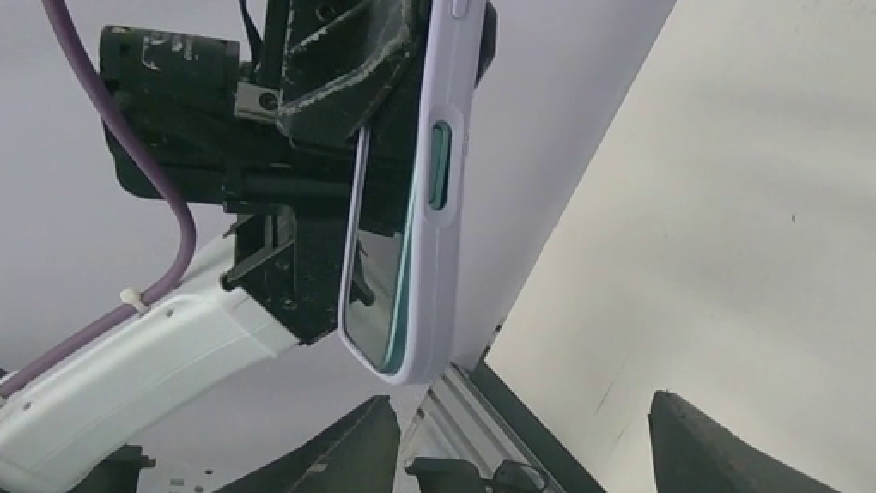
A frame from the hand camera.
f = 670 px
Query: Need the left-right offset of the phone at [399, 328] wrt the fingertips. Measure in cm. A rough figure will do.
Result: Left: 3 cm
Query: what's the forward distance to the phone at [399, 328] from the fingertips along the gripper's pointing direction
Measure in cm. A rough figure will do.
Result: About 2 cm
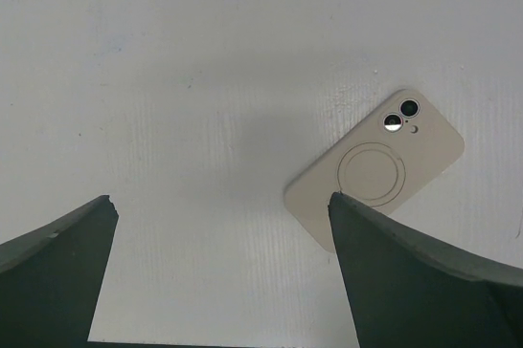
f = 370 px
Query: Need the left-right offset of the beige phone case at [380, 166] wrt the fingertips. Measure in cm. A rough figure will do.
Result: Right: 14 cm
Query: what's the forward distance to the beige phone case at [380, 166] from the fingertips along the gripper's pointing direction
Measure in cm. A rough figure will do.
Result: About 12 cm
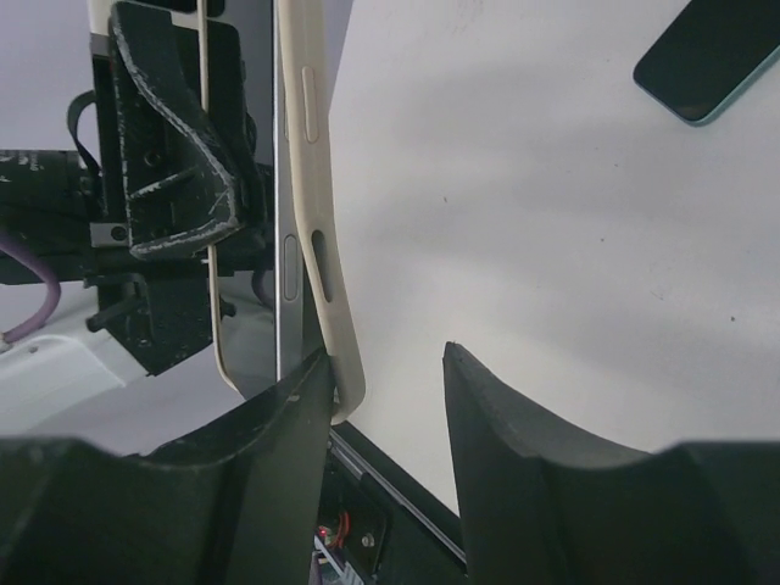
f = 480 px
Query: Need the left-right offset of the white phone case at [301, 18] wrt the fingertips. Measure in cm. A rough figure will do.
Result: Left: 2 cm
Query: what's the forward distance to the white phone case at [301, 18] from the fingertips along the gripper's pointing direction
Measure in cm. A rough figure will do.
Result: About 4 cm
